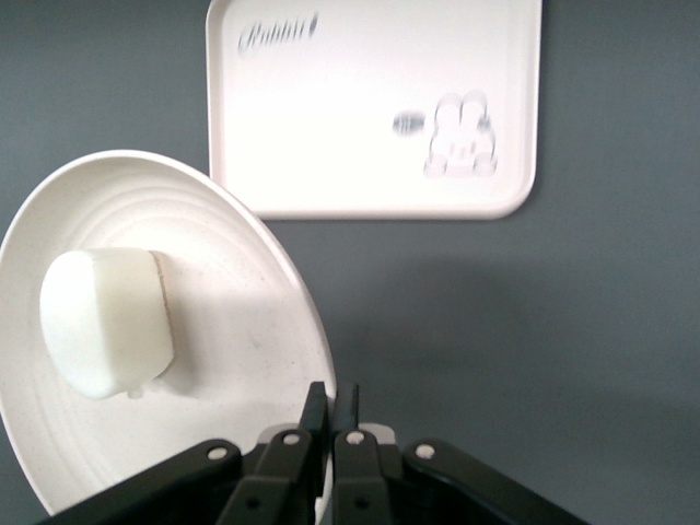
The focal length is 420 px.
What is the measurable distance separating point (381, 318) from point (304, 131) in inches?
7.35

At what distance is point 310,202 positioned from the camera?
0.397 metres

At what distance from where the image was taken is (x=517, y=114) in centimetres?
33.0

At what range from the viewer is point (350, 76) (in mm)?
374

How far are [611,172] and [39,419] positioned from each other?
1.283 ft

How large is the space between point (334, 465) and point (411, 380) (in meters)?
0.284

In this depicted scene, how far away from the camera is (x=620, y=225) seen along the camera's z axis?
31.6 cm

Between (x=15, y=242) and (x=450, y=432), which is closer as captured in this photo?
(x=15, y=242)

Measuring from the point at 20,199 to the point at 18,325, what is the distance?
439 millimetres

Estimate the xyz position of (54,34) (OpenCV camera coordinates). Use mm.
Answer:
(-346, -267, 487)

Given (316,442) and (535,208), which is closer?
(316,442)

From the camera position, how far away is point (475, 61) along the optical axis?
0.337 metres

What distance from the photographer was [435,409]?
0.377 m

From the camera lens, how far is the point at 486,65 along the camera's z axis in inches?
13.18

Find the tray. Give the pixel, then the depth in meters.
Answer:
(372, 98), 0.369 meters

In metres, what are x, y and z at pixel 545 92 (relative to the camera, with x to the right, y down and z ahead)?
(0.149, -0.133, 0.325)

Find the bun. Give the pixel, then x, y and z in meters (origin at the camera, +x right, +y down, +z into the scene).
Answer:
(106, 318), at (-0.089, 0.020, 0.152)

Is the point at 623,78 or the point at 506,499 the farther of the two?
the point at 623,78

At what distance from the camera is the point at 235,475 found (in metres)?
0.110
